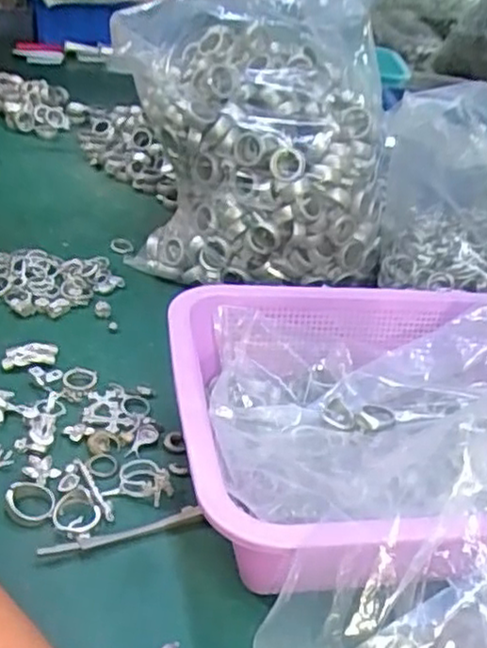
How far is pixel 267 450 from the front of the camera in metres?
0.39

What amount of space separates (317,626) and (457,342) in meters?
0.26

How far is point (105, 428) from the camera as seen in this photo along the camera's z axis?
44.6 cm

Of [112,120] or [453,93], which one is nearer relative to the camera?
[453,93]

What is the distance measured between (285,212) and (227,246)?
6.2 centimetres

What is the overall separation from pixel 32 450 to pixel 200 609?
0.15 m

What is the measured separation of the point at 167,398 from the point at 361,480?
0.16 meters

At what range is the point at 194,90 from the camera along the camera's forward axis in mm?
553

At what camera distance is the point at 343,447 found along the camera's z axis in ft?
1.34

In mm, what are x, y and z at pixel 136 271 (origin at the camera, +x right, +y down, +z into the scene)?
(-96, -47, 630)

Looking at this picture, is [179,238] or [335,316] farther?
[179,238]

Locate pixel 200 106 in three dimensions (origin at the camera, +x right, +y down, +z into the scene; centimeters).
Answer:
(-3.3, -16.7, 55.2)

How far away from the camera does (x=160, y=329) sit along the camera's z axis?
1.845ft

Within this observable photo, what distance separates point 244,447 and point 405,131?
0.960 feet

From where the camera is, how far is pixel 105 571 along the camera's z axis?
35.7 cm

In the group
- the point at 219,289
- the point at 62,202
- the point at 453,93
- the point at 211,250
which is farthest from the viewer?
the point at 62,202

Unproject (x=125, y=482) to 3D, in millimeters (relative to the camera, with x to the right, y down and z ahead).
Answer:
(-69, 94, 404)

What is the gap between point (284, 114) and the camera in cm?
56.0

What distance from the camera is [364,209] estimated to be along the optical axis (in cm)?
57.6

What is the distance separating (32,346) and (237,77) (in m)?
0.26

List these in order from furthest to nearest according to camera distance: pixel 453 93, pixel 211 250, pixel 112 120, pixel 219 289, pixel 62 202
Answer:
pixel 112 120 → pixel 62 202 → pixel 211 250 → pixel 453 93 → pixel 219 289

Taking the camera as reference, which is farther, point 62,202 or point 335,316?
point 62,202

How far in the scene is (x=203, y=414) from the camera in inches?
14.19
